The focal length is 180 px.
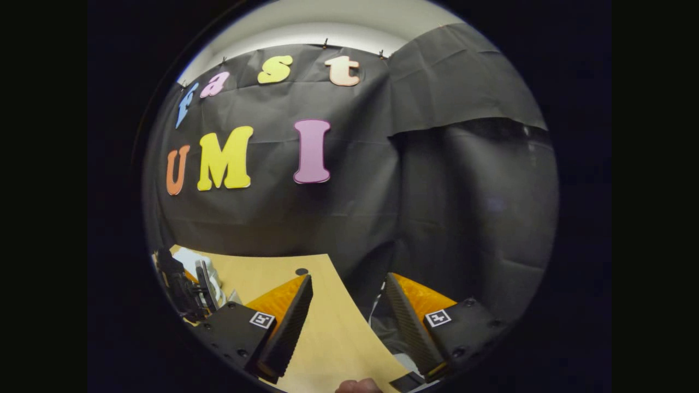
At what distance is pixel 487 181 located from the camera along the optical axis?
474 mm

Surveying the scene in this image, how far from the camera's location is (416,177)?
76.9cm

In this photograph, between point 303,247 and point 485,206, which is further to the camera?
point 303,247

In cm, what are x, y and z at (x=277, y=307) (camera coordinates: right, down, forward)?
(-4.7, 7.9, 8.4)

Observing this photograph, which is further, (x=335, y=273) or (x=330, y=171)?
(x=330, y=171)

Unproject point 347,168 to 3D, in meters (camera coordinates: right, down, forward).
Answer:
(-0.009, -0.153, 0.752)

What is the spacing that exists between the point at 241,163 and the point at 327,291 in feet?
2.18

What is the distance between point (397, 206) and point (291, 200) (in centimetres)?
50.2

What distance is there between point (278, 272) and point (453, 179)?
800 mm

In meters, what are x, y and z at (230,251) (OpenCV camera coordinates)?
(-0.574, 0.286, 0.653)

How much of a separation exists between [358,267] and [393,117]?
914 millimetres

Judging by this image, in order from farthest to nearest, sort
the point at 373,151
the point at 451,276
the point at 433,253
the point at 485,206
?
1. the point at 373,151
2. the point at 433,253
3. the point at 451,276
4. the point at 485,206

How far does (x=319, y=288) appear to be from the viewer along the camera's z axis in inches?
18.93

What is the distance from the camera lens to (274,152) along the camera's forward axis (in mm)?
659

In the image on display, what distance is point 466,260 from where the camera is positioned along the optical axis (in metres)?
0.53

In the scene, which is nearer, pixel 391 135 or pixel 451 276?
pixel 451 276

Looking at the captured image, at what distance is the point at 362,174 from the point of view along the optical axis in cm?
77.7

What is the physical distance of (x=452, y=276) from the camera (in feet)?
1.88

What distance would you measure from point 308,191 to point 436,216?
1.839 ft

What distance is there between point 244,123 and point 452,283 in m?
1.24

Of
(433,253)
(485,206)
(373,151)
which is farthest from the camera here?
(373,151)

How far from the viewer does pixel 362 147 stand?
77.1cm

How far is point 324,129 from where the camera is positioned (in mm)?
697
